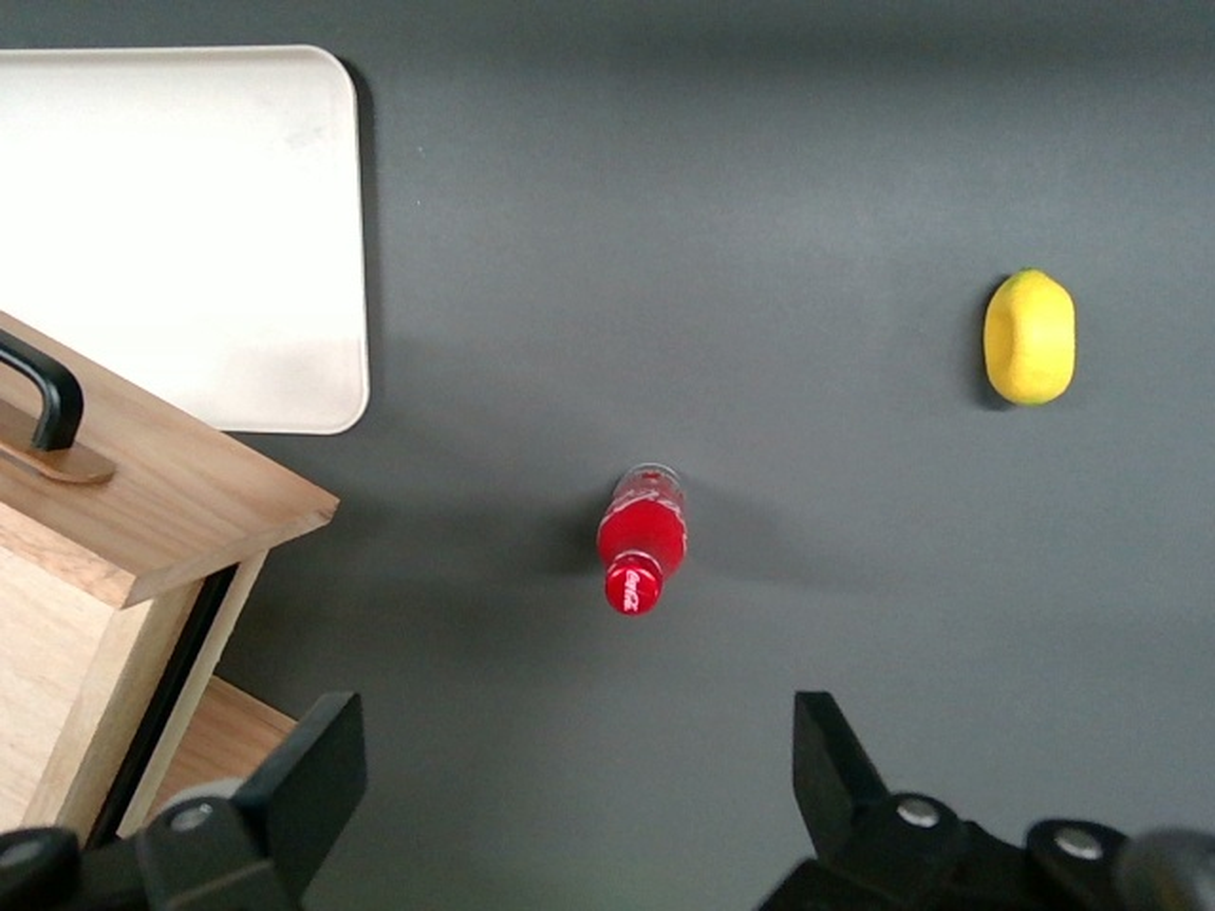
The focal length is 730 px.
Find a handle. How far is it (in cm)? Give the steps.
Location: (57, 427)
Edge pixels: (30, 346), (68, 447)
Apparent span = √((68 - 30)² + (447 - 346)²) = 108 px
Real span ≈ 4.1 cm
Distance from the camera = focal length × real span / apparent span = 730 × 4.1 / 108 = 27.7 cm
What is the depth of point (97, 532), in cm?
26.3
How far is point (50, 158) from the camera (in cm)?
53.5
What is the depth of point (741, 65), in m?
0.481
